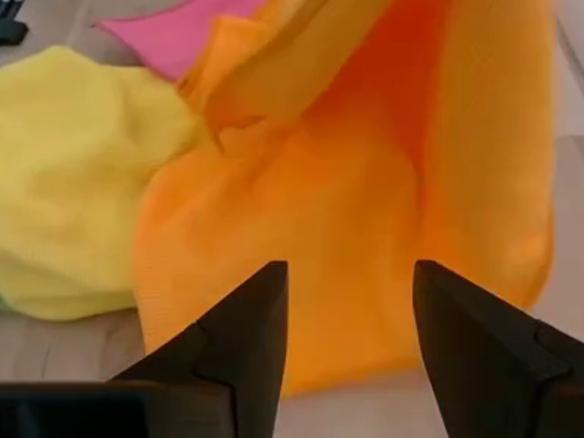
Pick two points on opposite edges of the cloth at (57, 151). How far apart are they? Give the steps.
Actual span ≈ 14.8 cm
Endpoints: (6, 302), (89, 60)
Span in the image = √((89 − 6)² + (302 − 60)²) = 256 px
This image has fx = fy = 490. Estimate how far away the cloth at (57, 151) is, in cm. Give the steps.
Depth = focal length × actual span ÷ span in the image = 490 × 14.8 ÷ 256 = 28.3 cm
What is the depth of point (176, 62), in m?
0.364
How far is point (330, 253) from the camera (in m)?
0.254
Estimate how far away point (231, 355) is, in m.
0.064
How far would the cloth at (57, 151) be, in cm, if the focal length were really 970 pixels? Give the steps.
Depth = focal length × actual span ÷ span in the image = 970 × 14.8 ÷ 256 = 56.1 cm
